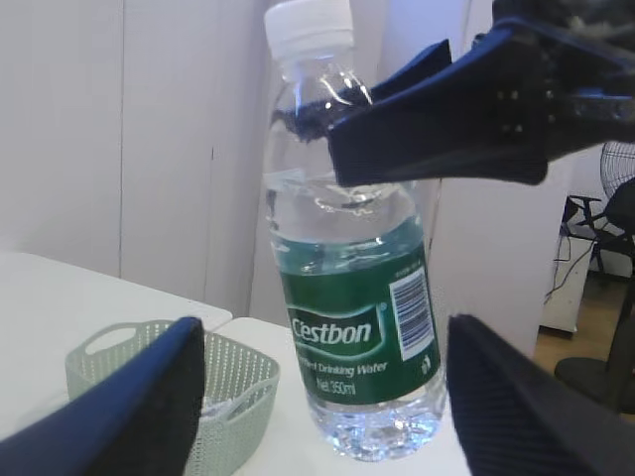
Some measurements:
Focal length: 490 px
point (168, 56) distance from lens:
1.4 meters.
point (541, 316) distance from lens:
1.7 meters.
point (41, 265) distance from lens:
1.0 meters.
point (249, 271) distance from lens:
2.0 meters.
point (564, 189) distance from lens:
1.6 meters.
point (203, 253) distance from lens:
1.7 meters.
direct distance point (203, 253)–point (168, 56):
0.7 meters.
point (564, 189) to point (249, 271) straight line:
1.2 meters.
